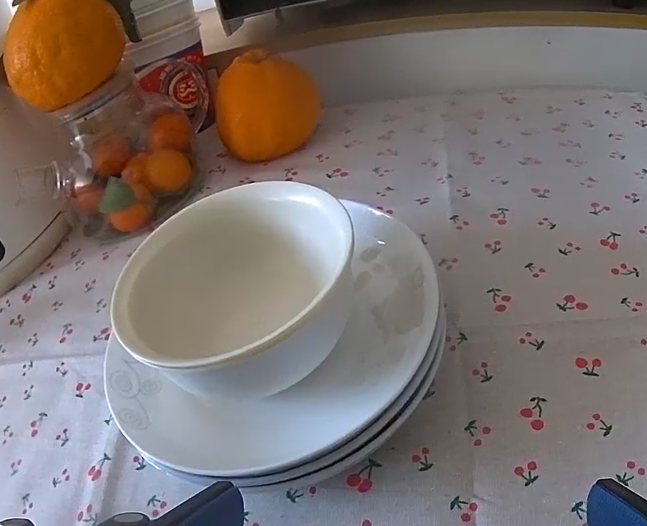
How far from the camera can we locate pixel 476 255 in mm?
317

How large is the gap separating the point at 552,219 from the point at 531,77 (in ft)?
0.760

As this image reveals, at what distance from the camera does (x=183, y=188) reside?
1.441 ft

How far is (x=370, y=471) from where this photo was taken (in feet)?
0.743

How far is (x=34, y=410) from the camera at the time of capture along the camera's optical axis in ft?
1.026

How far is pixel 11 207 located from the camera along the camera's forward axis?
0.404 metres

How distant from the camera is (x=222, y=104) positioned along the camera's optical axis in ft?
1.434

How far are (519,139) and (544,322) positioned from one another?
0.211m

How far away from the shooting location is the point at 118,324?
0.221 meters

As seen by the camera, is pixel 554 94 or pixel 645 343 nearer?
pixel 645 343

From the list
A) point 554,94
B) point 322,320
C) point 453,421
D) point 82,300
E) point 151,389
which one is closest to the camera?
point 322,320

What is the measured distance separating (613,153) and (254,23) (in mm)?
405

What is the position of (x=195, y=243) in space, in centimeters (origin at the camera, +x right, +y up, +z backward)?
(-6.7, 1.2, -27.2)

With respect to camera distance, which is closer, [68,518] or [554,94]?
[68,518]

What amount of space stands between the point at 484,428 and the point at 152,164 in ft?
1.093

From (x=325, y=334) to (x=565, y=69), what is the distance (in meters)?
0.420

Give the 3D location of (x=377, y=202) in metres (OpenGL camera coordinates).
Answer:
(0.037, 0.043, -0.378)

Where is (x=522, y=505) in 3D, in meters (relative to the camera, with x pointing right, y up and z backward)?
(0.082, -0.101, -0.195)

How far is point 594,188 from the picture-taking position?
0.349 m

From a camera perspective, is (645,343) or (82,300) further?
(82,300)

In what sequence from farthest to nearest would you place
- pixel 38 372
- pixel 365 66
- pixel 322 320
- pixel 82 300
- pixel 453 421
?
pixel 365 66
pixel 82 300
pixel 38 372
pixel 453 421
pixel 322 320

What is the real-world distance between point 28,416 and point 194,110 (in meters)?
0.316

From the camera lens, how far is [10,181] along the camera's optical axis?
1.309 ft
